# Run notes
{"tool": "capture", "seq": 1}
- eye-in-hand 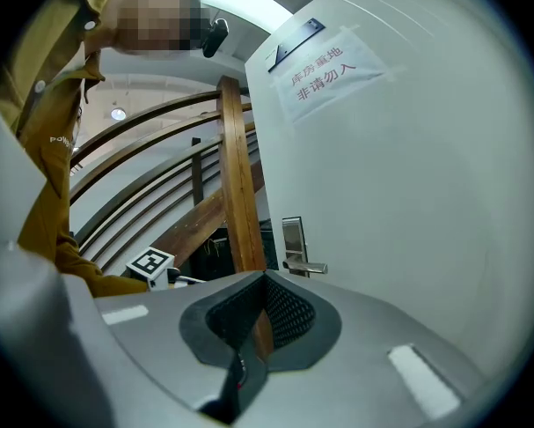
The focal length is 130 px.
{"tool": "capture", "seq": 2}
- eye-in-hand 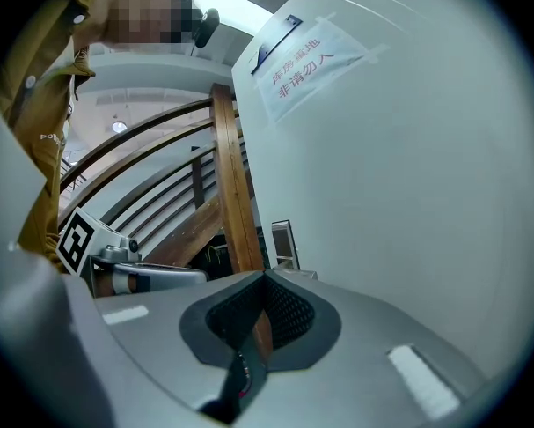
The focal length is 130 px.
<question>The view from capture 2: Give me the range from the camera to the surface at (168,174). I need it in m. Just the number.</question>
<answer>0.610</answer>
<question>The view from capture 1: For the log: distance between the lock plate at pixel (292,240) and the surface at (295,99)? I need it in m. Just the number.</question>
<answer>0.450</answer>
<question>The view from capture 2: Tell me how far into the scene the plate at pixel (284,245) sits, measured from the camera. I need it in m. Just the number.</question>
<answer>0.374</answer>
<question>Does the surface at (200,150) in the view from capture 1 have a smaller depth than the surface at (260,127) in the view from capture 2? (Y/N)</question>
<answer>N</answer>
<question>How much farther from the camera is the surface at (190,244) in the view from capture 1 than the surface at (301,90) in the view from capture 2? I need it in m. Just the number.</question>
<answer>0.435</answer>
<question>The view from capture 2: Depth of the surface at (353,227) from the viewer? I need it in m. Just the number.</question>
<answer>0.234</answer>
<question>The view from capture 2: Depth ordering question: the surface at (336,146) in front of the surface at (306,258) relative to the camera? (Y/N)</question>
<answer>Y</answer>
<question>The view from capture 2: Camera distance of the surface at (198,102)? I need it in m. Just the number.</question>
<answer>0.739</answer>
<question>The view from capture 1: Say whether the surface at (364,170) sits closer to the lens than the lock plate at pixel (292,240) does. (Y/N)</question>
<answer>Y</answer>
